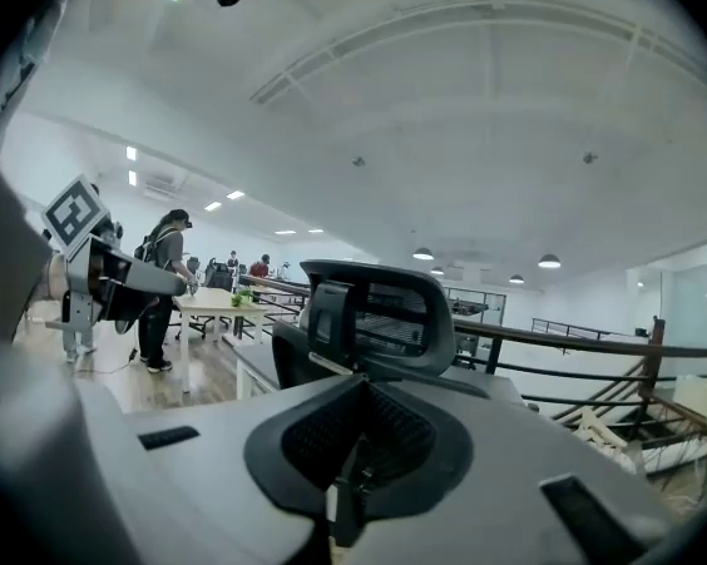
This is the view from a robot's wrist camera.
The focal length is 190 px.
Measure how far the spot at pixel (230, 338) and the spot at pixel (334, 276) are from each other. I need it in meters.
Roughly 2.840 meters.

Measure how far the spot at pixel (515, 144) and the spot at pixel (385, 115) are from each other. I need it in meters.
Roughly 1.813 meters.

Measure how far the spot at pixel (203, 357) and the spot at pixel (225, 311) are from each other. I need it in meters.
Roughly 0.989 meters.

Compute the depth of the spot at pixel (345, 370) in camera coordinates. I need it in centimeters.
Looks like 27.0 centimeters.

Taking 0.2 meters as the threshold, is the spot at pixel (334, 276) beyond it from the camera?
Yep

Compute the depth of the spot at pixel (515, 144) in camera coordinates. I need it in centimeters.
Roughly 167.6 centimeters from the viewpoint.

